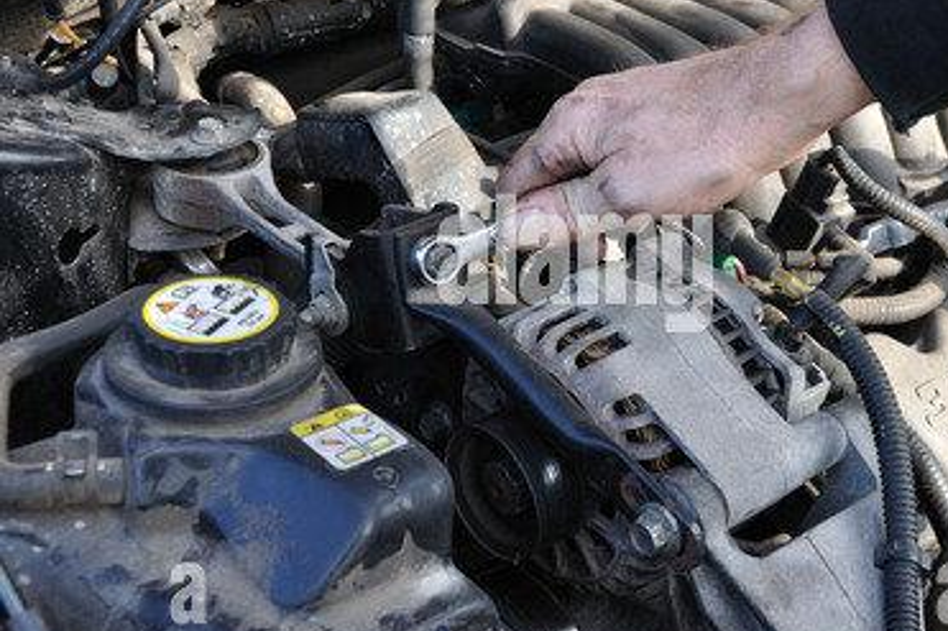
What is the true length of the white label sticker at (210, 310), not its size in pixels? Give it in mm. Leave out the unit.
62
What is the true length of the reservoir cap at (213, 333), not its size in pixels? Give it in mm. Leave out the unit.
74
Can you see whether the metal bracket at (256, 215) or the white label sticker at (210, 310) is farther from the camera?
metal bracket
